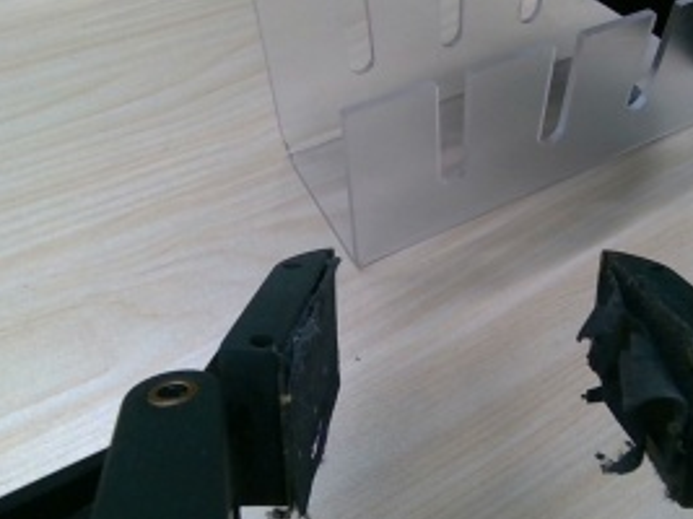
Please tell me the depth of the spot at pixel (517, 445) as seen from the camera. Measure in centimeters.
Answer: roughly 16.0 cm
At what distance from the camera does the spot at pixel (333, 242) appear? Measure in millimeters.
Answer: roughly 210 mm
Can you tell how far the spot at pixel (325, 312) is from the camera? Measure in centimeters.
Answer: roughly 9.7 cm
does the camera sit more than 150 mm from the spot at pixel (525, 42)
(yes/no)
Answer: yes
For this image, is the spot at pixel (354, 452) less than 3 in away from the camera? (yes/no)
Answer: no
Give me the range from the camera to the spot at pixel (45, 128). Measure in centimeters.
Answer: roughly 25.9 cm
